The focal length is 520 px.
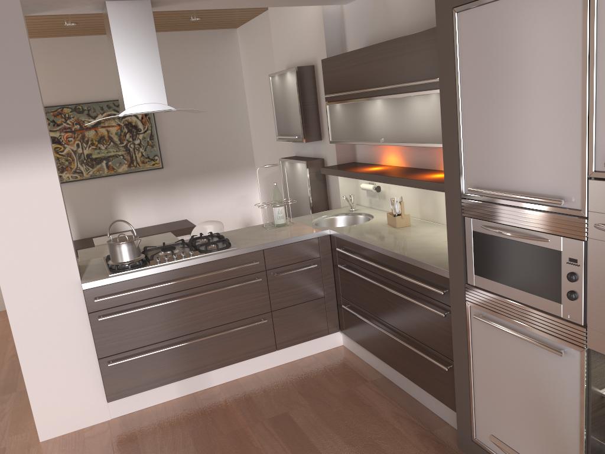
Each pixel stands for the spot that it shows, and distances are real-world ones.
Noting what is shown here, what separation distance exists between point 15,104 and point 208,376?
198 cm

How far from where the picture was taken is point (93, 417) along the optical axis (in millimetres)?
3185

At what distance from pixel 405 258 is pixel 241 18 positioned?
12.4 ft

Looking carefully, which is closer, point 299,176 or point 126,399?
point 126,399

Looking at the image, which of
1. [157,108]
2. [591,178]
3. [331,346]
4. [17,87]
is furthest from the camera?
[331,346]

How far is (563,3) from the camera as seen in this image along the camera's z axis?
5.39 feet

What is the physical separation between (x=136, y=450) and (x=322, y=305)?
57.9 inches

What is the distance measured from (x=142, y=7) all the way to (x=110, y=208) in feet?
10.7

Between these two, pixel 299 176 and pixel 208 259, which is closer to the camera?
pixel 208 259

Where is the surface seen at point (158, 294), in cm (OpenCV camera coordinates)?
(-87, 41, 315)

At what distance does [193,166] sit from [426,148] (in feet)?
11.4

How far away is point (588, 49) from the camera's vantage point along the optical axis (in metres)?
1.59

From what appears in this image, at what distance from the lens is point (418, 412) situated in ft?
9.65

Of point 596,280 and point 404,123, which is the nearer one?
point 596,280

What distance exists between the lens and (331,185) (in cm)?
433

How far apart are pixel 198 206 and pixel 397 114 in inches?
145

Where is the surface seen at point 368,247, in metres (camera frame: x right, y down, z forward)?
(0.40, 0.12, 3.13)

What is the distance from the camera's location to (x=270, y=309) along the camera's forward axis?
348 cm

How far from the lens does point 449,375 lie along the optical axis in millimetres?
2632

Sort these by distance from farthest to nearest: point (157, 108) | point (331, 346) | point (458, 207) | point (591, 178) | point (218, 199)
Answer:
point (218, 199) → point (331, 346) → point (157, 108) → point (458, 207) → point (591, 178)

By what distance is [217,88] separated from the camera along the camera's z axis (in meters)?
6.11

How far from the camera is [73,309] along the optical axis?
120 inches

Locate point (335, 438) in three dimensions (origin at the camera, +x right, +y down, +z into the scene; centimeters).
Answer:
(18, 113, 280)
